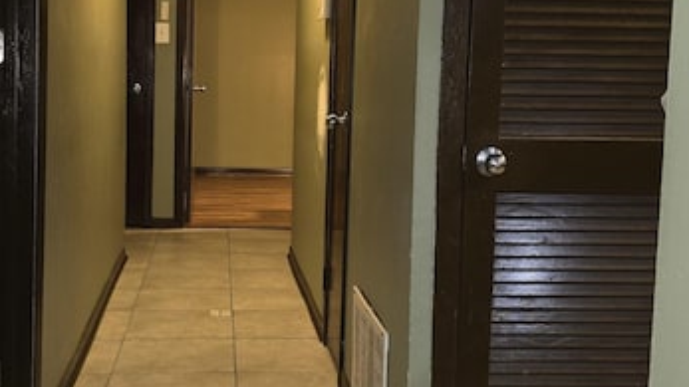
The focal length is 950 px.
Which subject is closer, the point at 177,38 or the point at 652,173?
the point at 652,173

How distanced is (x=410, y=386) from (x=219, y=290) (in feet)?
8.14

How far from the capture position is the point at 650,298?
2326 mm

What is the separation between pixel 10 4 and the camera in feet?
7.98

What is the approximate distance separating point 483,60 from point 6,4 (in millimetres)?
1254

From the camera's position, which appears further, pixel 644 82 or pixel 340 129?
pixel 340 129

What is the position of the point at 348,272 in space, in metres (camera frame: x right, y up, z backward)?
(0.01, -0.26, -3.17)

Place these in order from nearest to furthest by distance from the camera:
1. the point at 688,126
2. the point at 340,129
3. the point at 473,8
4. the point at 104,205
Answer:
the point at 688,126 → the point at 473,8 → the point at 340,129 → the point at 104,205

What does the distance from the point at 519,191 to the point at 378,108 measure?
584 millimetres

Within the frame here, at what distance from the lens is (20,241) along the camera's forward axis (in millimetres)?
2503

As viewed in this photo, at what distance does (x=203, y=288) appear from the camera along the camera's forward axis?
182 inches

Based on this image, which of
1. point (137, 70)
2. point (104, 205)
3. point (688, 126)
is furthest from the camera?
point (137, 70)

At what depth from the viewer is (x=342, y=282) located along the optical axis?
3307 millimetres

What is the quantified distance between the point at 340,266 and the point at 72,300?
37.1 inches

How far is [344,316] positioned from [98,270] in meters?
1.31

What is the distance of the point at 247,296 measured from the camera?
4516mm

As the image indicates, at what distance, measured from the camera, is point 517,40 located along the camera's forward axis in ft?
7.09

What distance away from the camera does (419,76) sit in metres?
2.13

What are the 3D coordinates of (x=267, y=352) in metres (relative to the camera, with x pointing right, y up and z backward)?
(-0.30, -0.61, -3.70)

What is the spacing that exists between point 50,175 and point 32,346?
20.1 inches

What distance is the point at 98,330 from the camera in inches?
152

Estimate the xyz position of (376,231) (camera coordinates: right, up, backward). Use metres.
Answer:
(0.09, -0.10, -2.66)

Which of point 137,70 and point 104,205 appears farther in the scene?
point 137,70
